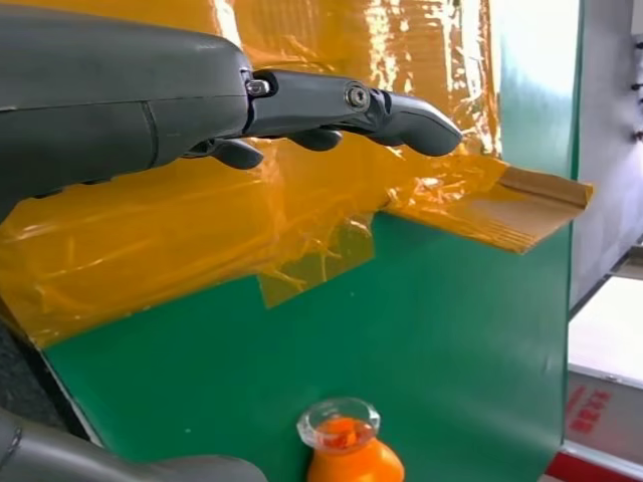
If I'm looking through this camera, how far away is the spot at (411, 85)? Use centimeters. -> 34.5 cm or so.
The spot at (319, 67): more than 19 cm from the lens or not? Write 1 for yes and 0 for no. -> 1
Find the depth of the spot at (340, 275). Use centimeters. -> That's 31.6 cm.
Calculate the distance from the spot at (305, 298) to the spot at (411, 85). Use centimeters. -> 18.9 cm or so.
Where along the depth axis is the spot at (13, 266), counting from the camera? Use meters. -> I'd say 0.199 m.
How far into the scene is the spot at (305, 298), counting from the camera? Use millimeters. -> Somewhere near 301 mm.
